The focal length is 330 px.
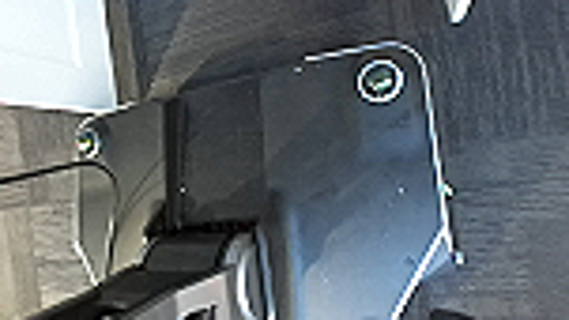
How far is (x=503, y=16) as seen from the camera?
631 millimetres

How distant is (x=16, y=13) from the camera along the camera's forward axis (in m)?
0.648

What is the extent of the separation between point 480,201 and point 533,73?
0.822 feet

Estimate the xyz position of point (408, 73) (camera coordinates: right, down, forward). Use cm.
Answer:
(15.9, -11.1, 43.3)

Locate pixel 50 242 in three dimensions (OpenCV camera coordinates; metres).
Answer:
(-0.788, 0.280, 1.058)

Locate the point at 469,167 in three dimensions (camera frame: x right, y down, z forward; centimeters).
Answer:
(36.0, 1.5, 66.2)

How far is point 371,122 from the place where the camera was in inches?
17.63

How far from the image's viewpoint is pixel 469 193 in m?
0.664

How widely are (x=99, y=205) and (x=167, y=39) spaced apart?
0.505m

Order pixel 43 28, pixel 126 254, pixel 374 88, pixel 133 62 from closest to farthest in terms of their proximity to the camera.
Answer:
1. pixel 374 88
2. pixel 126 254
3. pixel 43 28
4. pixel 133 62

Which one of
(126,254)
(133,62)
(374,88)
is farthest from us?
(133,62)

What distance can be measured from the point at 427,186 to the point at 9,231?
139.2 centimetres

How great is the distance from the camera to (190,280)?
0.357 meters

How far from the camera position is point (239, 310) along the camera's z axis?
402 mm

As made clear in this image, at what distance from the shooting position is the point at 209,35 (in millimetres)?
847

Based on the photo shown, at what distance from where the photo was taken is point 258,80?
1.846 feet

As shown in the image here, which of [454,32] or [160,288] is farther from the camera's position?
[454,32]

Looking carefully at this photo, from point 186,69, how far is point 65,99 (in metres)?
0.300

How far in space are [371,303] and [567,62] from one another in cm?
55.0

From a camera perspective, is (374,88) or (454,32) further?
(454,32)

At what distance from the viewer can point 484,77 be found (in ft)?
2.120

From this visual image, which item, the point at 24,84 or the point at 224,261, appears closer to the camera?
the point at 224,261

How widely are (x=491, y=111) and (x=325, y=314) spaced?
19.41 inches
